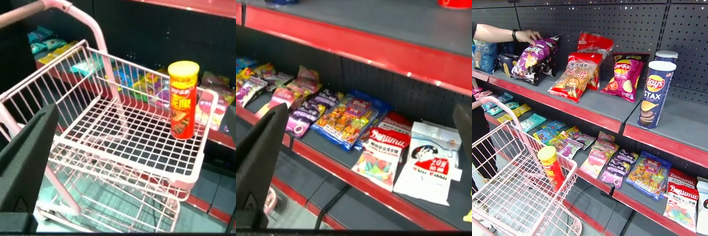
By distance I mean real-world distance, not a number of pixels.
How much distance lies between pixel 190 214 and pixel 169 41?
82.9 centimetres

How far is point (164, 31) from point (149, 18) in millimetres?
88

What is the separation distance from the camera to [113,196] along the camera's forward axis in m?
1.079

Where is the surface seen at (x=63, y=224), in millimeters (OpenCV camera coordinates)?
(-246, 492, 994)

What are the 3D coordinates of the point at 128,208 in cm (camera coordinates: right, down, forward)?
(5.3, 43.8, 102.7)

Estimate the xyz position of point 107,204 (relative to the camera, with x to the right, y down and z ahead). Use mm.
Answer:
(-49, 425, 1054)

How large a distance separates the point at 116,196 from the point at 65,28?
0.975 meters

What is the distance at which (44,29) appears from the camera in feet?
4.460

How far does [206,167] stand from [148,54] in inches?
25.51

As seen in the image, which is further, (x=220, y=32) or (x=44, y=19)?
(x=44, y=19)

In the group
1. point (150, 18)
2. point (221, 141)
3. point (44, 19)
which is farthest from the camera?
point (44, 19)

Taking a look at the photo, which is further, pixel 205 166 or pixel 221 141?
pixel 205 166

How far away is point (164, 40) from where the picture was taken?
96.4 centimetres

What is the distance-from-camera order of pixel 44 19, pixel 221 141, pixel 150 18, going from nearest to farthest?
pixel 221 141
pixel 150 18
pixel 44 19

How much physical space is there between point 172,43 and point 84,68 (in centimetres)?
42.0

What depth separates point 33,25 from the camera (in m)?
1.408

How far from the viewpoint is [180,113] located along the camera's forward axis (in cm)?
54.0

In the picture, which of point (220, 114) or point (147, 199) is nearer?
point (220, 114)

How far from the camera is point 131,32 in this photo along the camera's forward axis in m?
1.035

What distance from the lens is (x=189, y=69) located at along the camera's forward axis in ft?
1.600

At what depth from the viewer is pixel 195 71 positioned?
478 millimetres

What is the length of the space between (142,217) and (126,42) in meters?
0.854

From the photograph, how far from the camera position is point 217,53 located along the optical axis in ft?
2.858
